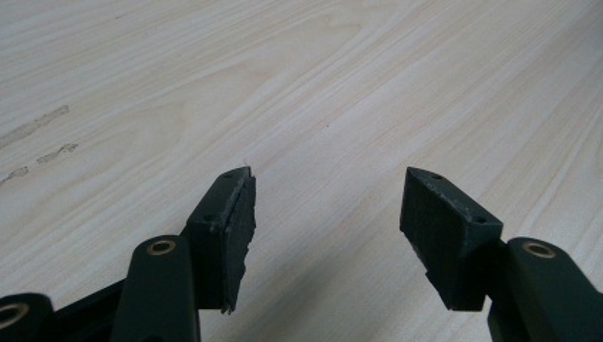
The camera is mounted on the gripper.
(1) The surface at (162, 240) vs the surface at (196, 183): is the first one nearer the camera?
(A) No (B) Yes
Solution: B
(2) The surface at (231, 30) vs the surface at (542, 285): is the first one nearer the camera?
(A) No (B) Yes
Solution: A
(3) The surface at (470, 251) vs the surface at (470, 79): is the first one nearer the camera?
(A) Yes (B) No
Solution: A
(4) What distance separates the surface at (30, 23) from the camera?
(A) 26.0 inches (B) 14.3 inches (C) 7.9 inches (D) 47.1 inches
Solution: C
